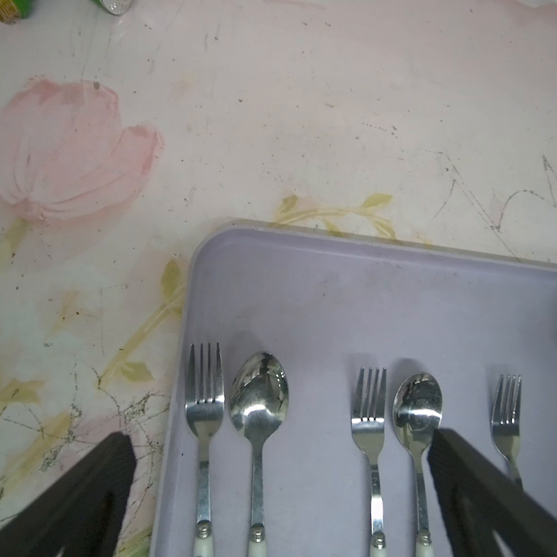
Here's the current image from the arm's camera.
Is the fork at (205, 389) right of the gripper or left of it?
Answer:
left
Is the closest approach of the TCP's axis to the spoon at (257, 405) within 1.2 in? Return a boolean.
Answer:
false
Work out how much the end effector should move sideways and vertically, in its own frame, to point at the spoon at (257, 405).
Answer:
0.6 in to the left; 2.6 in down
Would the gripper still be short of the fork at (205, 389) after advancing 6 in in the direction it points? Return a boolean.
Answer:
false
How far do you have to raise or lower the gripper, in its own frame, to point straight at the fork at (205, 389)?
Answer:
2.6 in down
